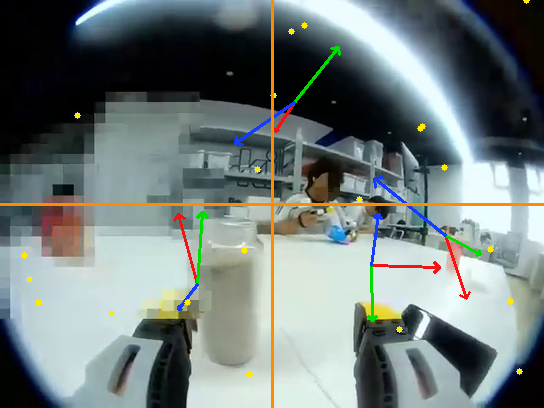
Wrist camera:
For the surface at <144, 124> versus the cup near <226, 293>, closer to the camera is the cup near <226, 293>.
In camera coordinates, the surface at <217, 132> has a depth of 7 ft.
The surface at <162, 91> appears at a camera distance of 6 ft.
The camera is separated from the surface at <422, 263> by 2 ft.
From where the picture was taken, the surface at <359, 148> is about 9 ft away.
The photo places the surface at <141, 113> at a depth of 6 ft.
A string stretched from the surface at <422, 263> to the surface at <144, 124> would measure 11 ft.
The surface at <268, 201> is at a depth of 7 ft.
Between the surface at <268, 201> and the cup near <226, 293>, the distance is 7 ft.
